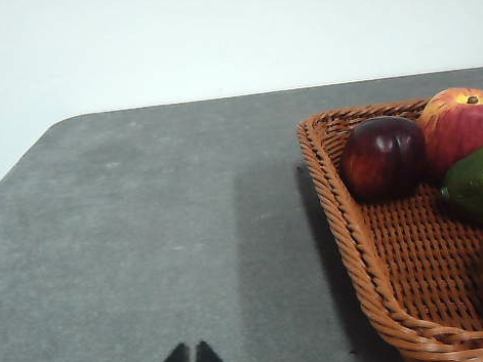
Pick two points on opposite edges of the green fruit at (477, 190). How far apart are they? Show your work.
Actual size ≈ 5.0 cm
Opposite edges: (477, 150), (477, 224)
Apparent size = 224 − 150 = 74 px
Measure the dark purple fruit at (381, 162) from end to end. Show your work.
Actual size ≈ 6.3 cm
Opposite edges: (375, 117), (387, 198)
Apparent size = √((387 − 375)² + (198 − 117)²) = 82 px
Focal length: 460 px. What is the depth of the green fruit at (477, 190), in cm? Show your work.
Distance from the camera = focal length × actual size / apparent size = 460 × 5.0 / 74 = 31.1 cm
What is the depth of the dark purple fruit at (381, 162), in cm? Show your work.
Distance from the camera = focal length × actual size / apparent size = 460 × 6.3 / 82 = 35.3 cm
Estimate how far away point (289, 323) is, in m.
0.29
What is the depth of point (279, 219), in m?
0.39
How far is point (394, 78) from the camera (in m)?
0.67
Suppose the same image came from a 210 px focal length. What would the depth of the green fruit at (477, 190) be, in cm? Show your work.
Distance from the camera = focal length × actual size / apparent size = 210 × 5.0 / 74 = 14.2 cm
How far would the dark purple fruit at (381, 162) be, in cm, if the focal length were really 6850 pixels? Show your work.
Distance from the camera = focal length × actual size / apparent size = 6850 × 6.3 / 82 = 526.3 cm
